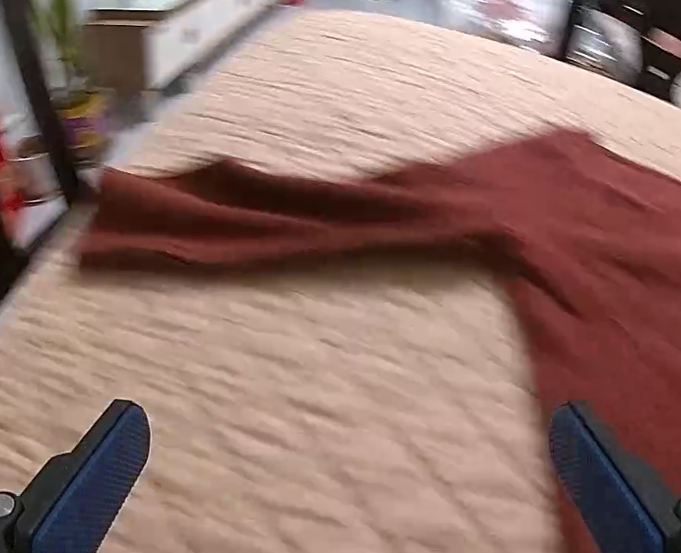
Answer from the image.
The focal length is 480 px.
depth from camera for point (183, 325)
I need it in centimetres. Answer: around 18.6 cm
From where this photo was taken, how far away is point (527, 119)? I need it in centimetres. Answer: around 36.0 cm
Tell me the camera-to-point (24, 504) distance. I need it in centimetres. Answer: around 6.3 cm
